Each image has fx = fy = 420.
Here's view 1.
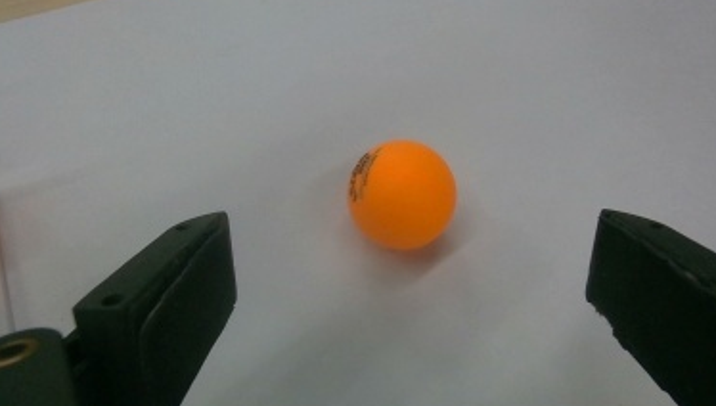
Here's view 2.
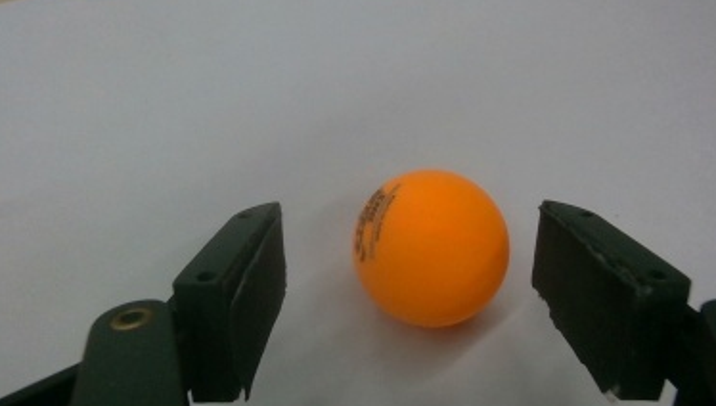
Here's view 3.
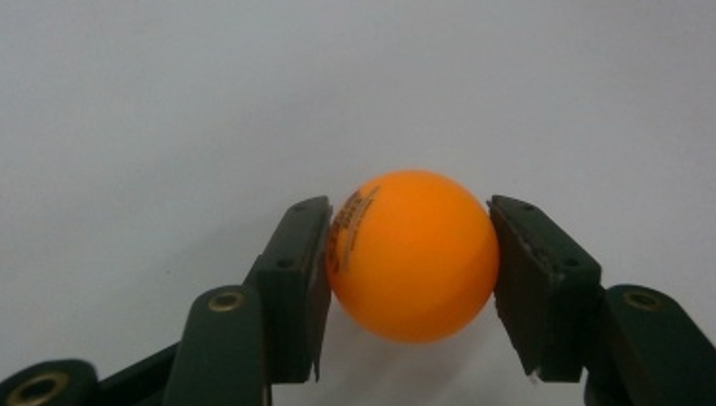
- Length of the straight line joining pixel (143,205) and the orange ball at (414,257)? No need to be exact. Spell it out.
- Eleven centimetres
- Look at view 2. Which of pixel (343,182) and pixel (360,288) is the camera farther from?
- Pixel (343,182)
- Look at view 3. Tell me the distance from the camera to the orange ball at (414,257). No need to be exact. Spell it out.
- Seven centimetres
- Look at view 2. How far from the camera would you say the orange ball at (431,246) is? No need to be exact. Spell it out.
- Nine centimetres
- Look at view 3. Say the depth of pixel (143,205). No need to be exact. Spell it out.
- Fourteen centimetres
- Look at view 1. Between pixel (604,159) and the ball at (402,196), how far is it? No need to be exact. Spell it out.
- Twelve centimetres
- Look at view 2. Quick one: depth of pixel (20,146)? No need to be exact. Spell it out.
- Fifteen centimetres
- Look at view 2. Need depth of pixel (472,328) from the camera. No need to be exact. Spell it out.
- Twelve centimetres
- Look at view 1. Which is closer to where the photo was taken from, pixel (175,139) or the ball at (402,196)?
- The ball at (402,196)
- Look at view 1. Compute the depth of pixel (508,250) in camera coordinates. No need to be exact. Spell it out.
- Seventeen centimetres
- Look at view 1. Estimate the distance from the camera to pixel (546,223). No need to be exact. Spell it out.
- Seventeen centimetres
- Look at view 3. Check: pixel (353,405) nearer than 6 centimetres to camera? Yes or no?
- No
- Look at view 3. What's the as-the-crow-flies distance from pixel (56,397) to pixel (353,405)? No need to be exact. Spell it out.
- Eight centimetres
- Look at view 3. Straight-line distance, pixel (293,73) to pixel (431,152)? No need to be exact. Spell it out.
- Seven centimetres
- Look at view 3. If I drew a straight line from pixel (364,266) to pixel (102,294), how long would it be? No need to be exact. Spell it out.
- Ten centimetres
